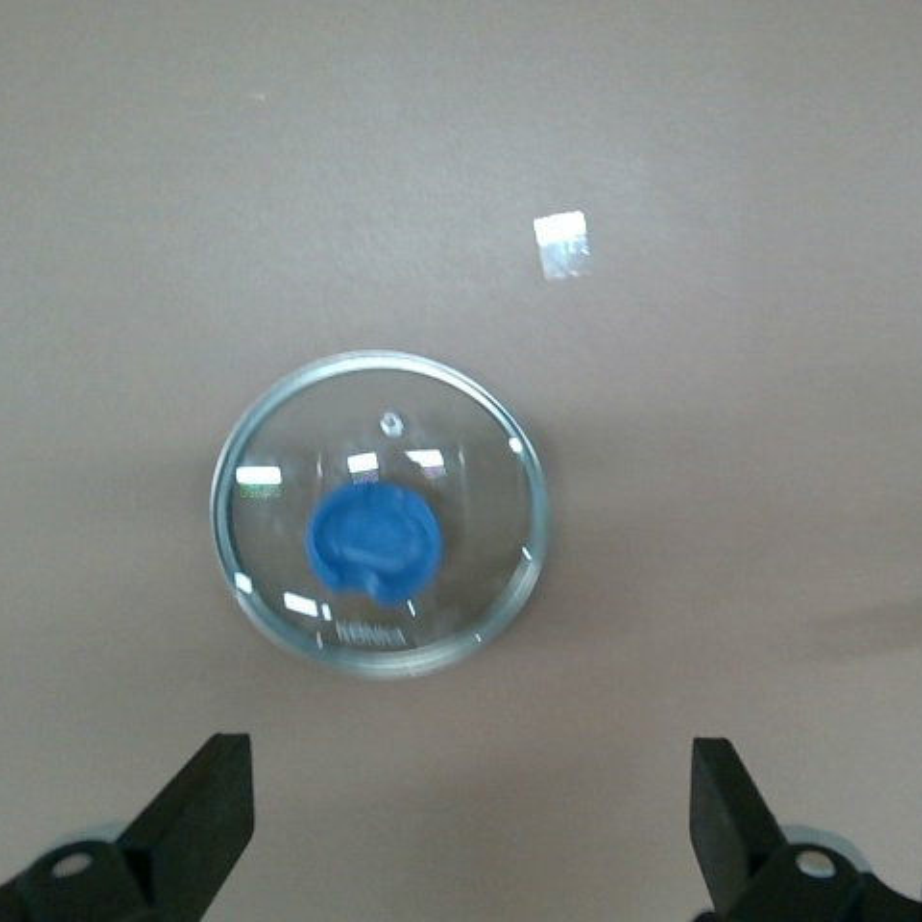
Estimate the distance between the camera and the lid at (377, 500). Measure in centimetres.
It's 34.8 cm away.
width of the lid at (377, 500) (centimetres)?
17.0 cm, roughly.
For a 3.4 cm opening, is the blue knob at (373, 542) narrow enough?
No
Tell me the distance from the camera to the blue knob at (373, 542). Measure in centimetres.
Maybe 34.6 cm.
